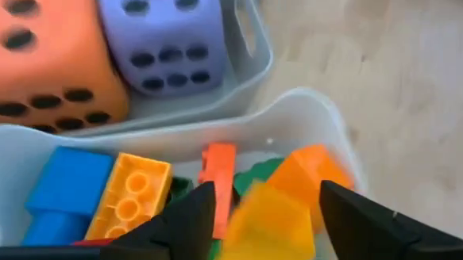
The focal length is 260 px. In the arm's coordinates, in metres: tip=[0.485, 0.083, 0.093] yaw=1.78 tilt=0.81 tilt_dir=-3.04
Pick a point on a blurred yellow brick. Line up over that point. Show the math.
Blurred yellow brick: at (265, 237)
Where the gripper would land: (257, 201)
Offset right in the image ≈ 0.004 m
Offset up in the image ≈ -0.017 m
Image right, in the arm's axes = (cos(yaw), sin(yaw)) = (cos(1.78), sin(1.78)) = (-0.208, 0.978)
Image up, in the arm's axes = (-sin(yaw), cos(yaw)) = (-0.978, -0.208)
Move = offset right · image right + offset up · image up = 0.004 · (-0.208, 0.978) + (-0.017) · (-0.978, -0.208) = (0.016, 0.007) m
New position = tip + move = (0.485, 0.083) + (0.016, 0.007) = (0.501, 0.090) m
Distance to move = √(0.016² + 0.007²) = 0.017 m
Lined up to begin with (within 0.02 m)? 0.017 < 0.02, so yes
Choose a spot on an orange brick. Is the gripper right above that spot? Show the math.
Orange brick: at (131, 195)
Where the gripper would land: (257, 201)
Offset right in the image ≈ -0.071 m
Offset up in the image ≈ 0.009 m
Image right, in the arm's axes = (cos(yaw), sin(yaw)) = (cos(1.78), sin(1.78)) = (-0.208, 0.978)
Image up, in the arm's axes = (-sin(yaw), cos(yaw)) = (-0.978, -0.208)
Move = offset right · image right + offset up · image up = -0.071 · (-0.208, 0.978) + 0.009 · (-0.978, -0.208) = (0.006, -0.071) m
New position = tip + move = (0.485, 0.083) + (0.006, -0.071) = (0.491, 0.012) m
Distance to move = √(0.006² + (-0.071)²) = 0.071 m
Lined up (within 0.02 m)? 0.071 ≥ 0.02, so no
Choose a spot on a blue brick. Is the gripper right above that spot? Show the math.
Blue brick: at (69, 189)
Where the gripper would land: (257, 201)
Offset right in the image ≈ -0.101 m
Offset up in the image ≈ 0.008 m
Image right, in the arm's axes = (cos(yaw), sin(yaw)) = (cos(1.78), sin(1.78)) = (-0.208, 0.978)
Image up, in the arm's axes = (-sin(yaw), cos(yaw)) = (-0.978, -0.208)
Move = offset right · image right + offset up · image up = -0.101 · (-0.208, 0.978) + 0.008 · (-0.978, -0.208) = (0.013, -0.100) m
New position = tip + move = (0.485, 0.083) + (0.013, -0.100) = (0.498, -0.017) m
Distance to move = √(0.013² + (-0.100)²) = 0.101 m
Lined up (within 0.02 m)? 0.101 ≥ 0.02, so no
